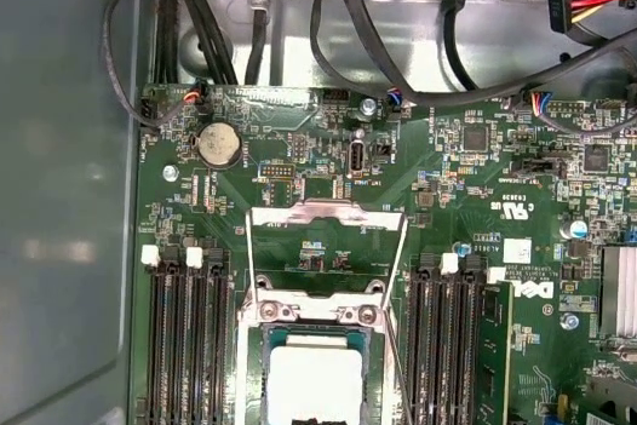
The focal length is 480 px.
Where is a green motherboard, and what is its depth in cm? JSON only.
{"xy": [323, 233], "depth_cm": 23.2}
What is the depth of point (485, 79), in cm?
24.3
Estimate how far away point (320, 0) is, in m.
0.234
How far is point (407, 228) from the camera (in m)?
0.234
